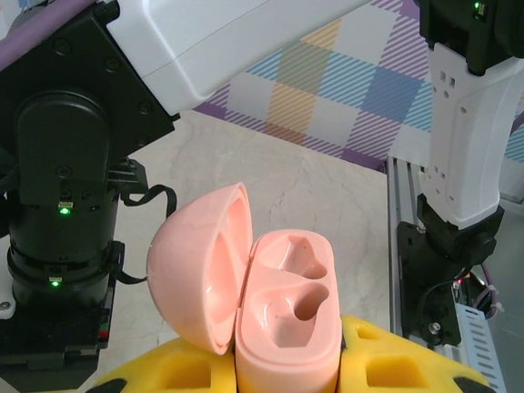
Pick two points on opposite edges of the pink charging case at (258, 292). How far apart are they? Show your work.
Actual span: about 4.3 cm
Edge pixels: (181, 208), (336, 379)
Span in pixels = sqrt((336 - 181)^2 + (379 - 208)^2) = 231 px
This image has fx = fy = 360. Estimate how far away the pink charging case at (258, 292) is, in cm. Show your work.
Depth = focal length * actual span / span in pixels = 360 * 4.3 / 231 = 6.7 cm
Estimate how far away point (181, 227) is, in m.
0.067
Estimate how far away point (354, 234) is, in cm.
52.7
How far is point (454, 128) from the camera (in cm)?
28.7
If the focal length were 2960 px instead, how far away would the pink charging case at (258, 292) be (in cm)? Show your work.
Depth = focal length * actual span / span in pixels = 2960 * 4.3 / 231 = 55.1 cm
